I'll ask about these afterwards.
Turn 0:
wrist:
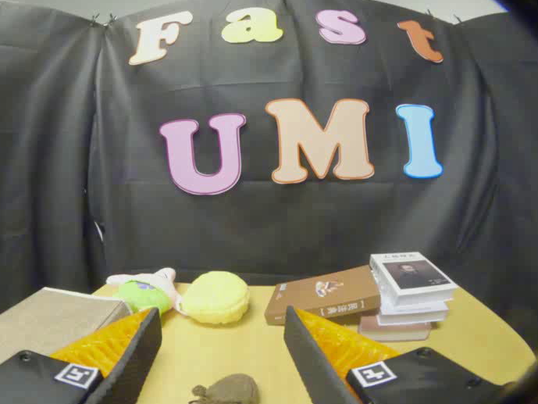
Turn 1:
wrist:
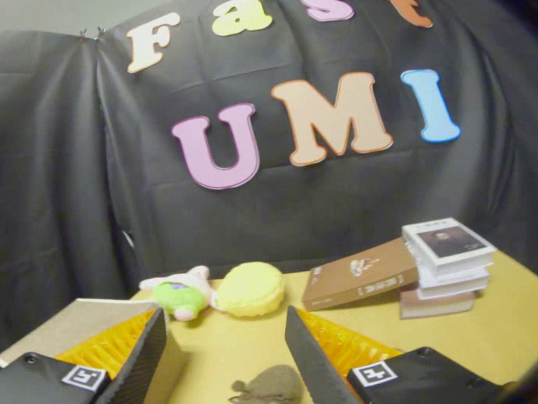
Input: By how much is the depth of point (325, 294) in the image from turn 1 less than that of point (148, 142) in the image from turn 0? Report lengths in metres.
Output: 0.399 m
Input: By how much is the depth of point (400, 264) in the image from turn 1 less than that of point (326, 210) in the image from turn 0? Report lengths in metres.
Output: 0.398 m
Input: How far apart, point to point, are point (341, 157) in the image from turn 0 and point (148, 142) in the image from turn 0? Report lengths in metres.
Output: roughly 0.739 m
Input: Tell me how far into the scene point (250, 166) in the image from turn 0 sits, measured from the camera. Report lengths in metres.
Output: roughly 0.889 m
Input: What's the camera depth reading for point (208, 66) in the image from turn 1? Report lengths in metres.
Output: roughly 0.862 m
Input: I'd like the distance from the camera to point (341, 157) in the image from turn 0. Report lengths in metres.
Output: roughly 0.858 m
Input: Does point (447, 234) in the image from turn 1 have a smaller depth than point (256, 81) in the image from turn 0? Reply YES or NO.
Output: YES
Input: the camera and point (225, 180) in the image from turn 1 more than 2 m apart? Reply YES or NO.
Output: NO
